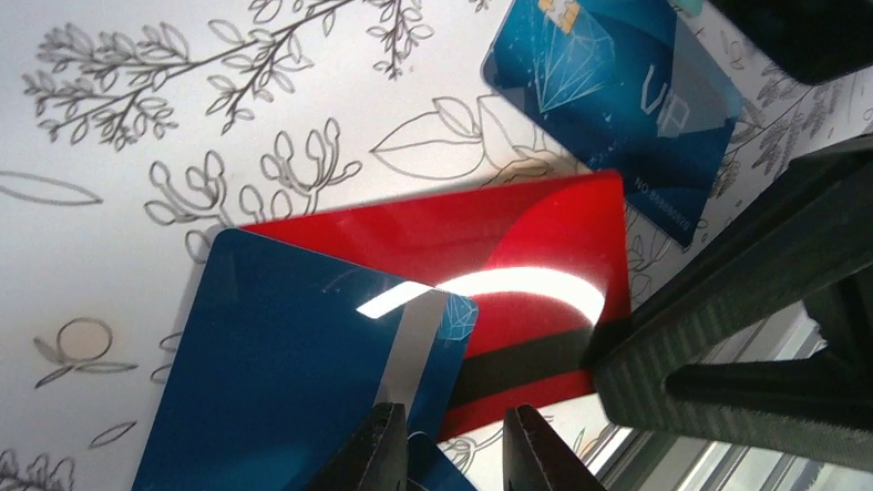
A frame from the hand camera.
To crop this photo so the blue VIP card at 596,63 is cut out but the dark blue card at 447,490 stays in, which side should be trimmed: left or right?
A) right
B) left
A
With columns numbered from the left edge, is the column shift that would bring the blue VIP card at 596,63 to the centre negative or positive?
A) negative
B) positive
A
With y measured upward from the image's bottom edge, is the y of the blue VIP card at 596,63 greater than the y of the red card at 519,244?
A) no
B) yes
B
